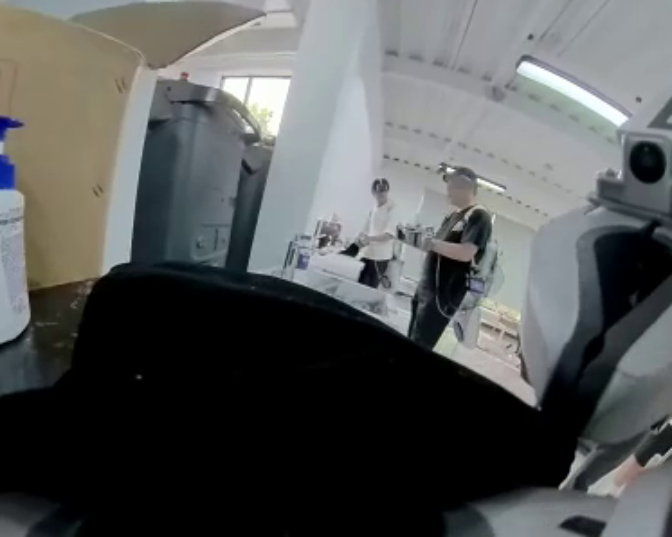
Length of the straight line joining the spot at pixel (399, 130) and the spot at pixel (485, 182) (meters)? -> 1.681
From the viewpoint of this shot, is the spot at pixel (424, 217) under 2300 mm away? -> Nope
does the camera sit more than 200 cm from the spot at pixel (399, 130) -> Yep
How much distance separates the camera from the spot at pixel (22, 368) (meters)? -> 0.094
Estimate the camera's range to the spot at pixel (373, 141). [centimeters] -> 465.3
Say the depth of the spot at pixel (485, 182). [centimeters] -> 466.8
